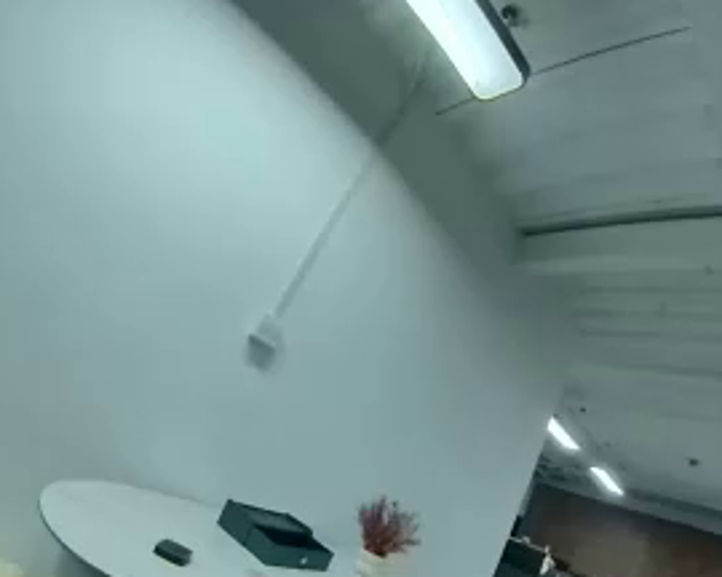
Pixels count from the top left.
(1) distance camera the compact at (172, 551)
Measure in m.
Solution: 0.631 m.
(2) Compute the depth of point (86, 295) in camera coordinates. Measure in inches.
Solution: 40.0 in.
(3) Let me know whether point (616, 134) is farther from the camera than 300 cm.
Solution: No.
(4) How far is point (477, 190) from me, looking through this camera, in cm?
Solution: 201.7 cm.
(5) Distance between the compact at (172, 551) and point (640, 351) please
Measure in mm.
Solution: 3030 mm.
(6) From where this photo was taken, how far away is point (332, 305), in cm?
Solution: 147.2 cm.
